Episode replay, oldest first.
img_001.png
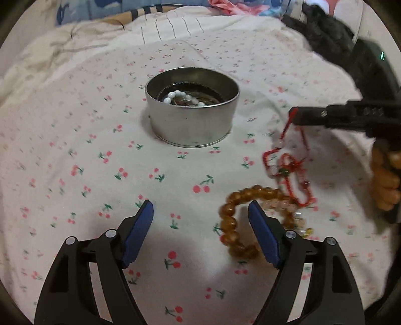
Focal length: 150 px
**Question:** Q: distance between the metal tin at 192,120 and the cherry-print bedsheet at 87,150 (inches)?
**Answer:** 4.7

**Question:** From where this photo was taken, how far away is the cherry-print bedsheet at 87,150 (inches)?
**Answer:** 5.4

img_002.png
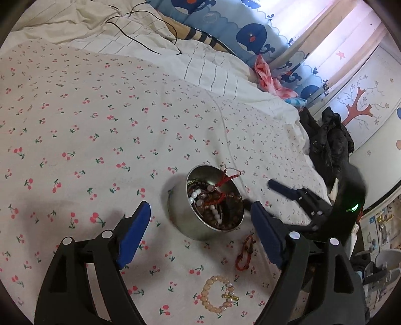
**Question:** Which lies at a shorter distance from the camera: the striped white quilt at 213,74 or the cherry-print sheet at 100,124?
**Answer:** cherry-print sheet

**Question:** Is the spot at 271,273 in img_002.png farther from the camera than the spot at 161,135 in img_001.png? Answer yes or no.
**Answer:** yes

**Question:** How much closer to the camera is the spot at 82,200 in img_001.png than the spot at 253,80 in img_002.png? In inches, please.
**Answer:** 27.5

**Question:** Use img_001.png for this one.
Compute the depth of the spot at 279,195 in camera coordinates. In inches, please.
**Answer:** 4.9

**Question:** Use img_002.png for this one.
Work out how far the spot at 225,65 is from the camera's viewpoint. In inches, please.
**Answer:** 26.6

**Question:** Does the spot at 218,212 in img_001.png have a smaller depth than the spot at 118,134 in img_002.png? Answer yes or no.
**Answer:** yes

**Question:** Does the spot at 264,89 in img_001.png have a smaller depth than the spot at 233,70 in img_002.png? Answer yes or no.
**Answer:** yes

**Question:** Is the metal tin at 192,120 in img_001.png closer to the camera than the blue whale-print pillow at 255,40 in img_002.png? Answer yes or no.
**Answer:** yes

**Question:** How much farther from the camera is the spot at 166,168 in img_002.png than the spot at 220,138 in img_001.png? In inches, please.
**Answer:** 2.6

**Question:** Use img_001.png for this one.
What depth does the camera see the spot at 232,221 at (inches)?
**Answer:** 4.4

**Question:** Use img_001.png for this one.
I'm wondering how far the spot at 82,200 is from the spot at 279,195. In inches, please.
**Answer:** 7.2

